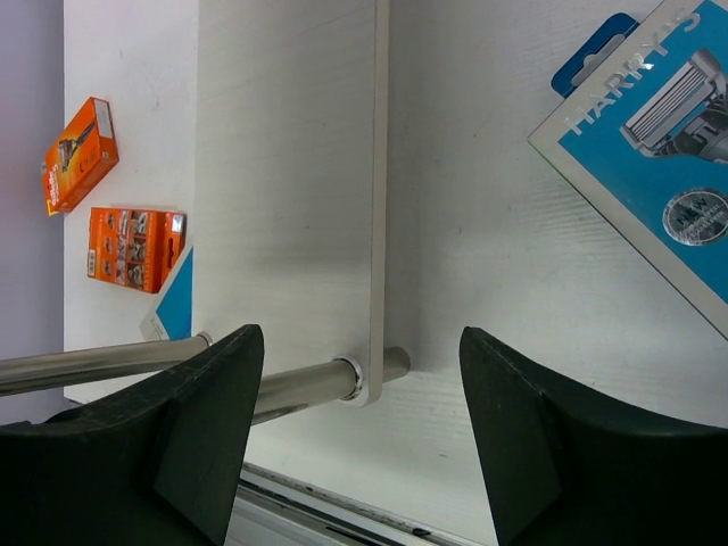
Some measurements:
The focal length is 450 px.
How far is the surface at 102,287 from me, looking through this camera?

approx. 65 cm

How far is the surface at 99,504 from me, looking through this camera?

approx. 6 cm

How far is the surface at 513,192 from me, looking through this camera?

approx. 30 cm

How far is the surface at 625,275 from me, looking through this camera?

approx. 26 cm

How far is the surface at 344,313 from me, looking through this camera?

approx. 31 cm

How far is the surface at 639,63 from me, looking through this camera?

approx. 23 cm

